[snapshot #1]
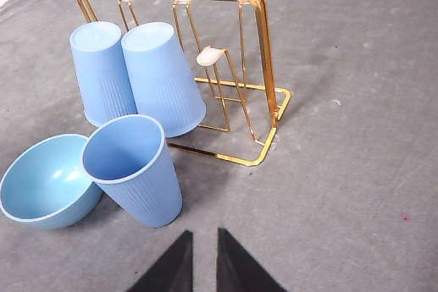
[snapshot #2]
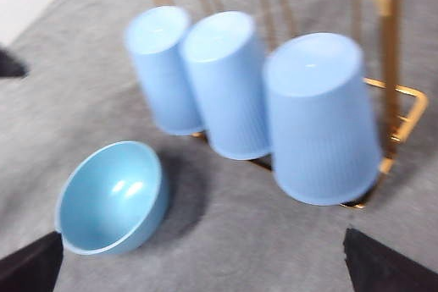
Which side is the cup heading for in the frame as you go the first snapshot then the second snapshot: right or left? right
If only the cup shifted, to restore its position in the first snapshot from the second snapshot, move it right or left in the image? left
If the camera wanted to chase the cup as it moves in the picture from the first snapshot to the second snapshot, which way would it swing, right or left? right
